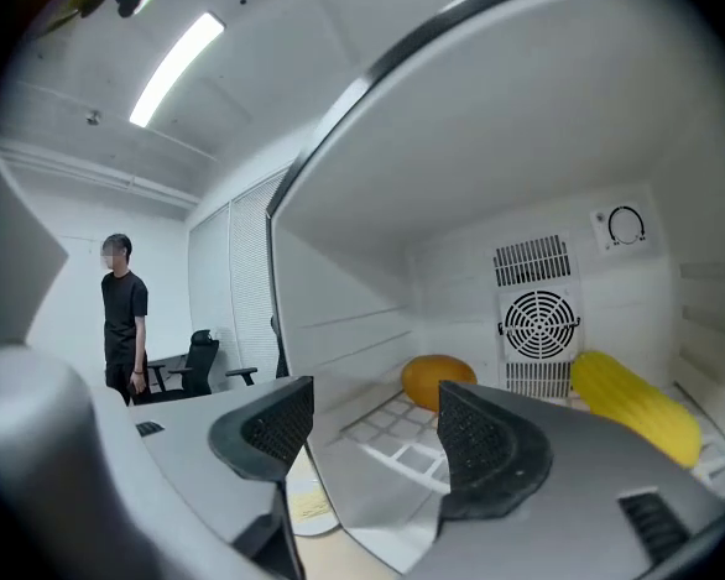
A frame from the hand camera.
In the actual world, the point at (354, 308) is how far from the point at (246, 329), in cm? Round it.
Roughly 128 cm.
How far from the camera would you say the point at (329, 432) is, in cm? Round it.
It's about 17 cm away.
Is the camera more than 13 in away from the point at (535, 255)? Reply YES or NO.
NO
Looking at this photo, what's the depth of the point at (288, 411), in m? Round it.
Maybe 0.07 m.
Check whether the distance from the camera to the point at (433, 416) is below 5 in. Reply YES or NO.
NO
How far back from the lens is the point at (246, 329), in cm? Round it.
That's 119 cm.
